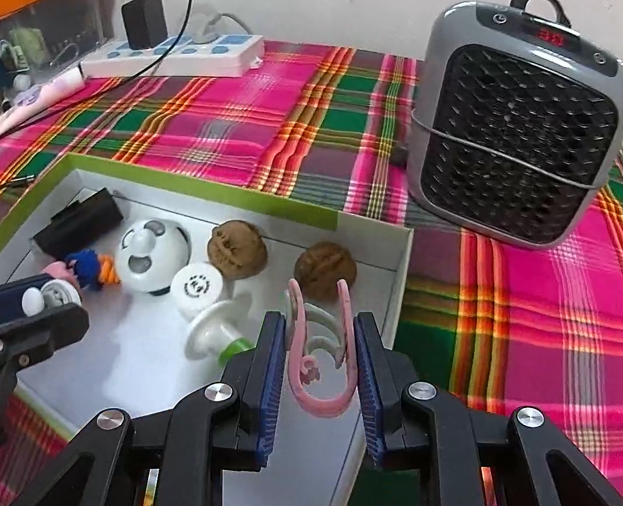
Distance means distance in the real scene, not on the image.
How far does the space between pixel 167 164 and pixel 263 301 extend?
0.464 ft

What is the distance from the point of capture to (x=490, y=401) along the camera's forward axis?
0.477ft

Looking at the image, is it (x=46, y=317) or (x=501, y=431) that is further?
(x=46, y=317)

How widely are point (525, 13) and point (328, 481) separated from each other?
0.228m

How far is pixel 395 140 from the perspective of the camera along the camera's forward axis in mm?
268

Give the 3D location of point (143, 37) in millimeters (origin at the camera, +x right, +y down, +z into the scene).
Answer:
(-204, -257, 341)

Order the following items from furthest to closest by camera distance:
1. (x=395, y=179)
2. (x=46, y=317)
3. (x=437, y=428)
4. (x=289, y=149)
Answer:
1. (x=289, y=149)
2. (x=395, y=179)
3. (x=46, y=317)
4. (x=437, y=428)

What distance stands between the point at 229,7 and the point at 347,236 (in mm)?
462

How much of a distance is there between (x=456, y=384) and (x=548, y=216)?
102 millimetres

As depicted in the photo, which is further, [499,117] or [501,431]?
[499,117]

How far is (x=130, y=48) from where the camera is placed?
0.356 metres

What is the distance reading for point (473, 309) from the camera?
176 mm

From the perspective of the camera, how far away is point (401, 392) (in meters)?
0.081

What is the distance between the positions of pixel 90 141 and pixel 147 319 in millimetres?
208

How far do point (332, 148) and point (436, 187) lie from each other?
96mm

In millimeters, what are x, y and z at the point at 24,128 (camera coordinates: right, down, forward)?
(-340, -141, 304)

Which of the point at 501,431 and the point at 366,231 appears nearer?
the point at 501,431

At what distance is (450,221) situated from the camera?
0.695 feet

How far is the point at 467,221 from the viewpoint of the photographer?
19.4 cm

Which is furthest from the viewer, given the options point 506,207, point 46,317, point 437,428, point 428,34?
point 428,34

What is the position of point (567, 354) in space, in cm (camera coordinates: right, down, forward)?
(14.1, 5.9, 15.6)

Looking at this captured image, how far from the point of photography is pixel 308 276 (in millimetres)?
165

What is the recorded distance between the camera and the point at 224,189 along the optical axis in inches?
7.19
